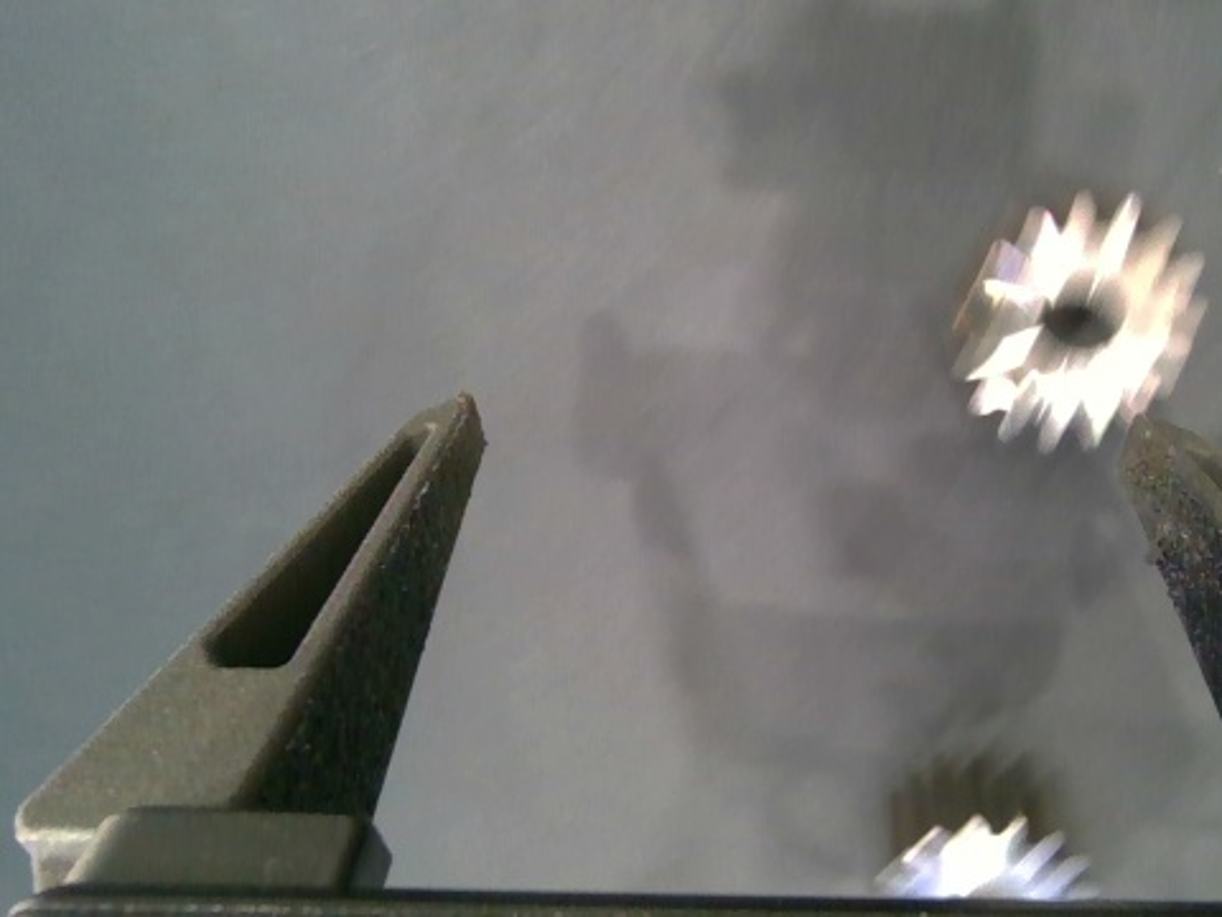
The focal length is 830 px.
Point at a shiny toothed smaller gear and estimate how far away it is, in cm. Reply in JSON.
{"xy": [1080, 309], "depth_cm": 17.4}
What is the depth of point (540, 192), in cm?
18.2
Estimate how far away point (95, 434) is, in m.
0.227
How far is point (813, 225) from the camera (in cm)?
17.6
